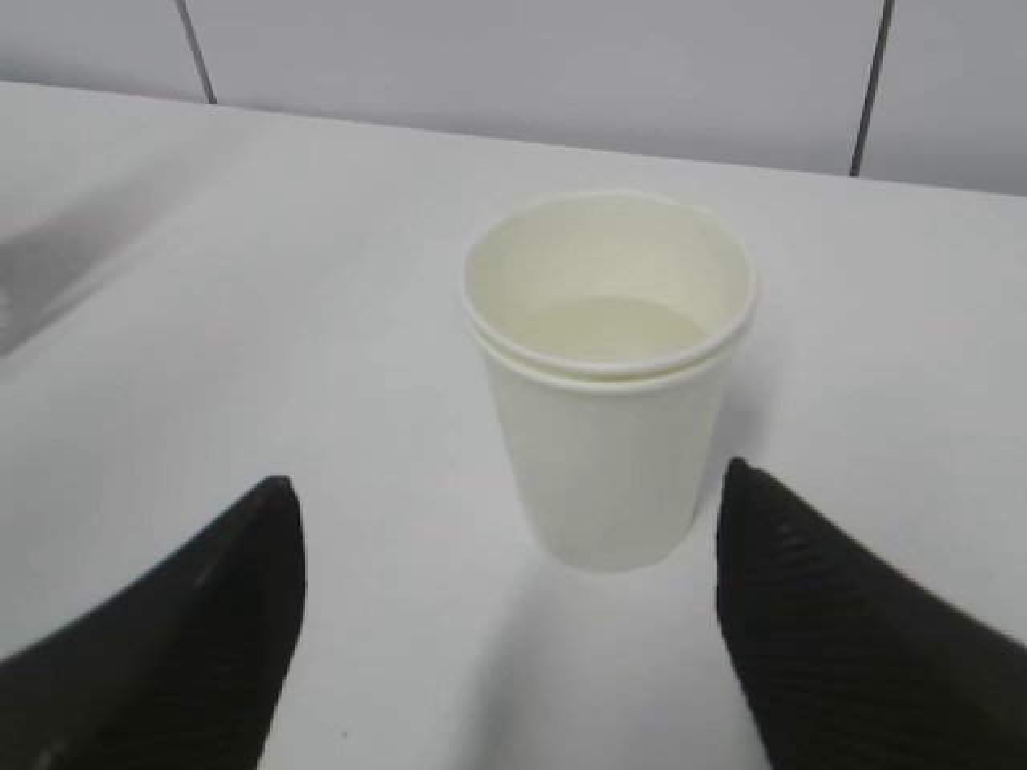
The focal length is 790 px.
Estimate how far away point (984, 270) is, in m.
0.327
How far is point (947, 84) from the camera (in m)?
0.372
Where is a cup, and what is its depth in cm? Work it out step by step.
Position in the image: (612, 300)
Opposite edges: (580, 194), (683, 534)
Size in the image = √((683 − 580)² + (534 − 194)²) = 355 px
True size ≈ 10.5 cm
Depth = focal length × true size ÷ size in the image = 790 × 10.5 ÷ 355 = 23.4 cm
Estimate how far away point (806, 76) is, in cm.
39.1
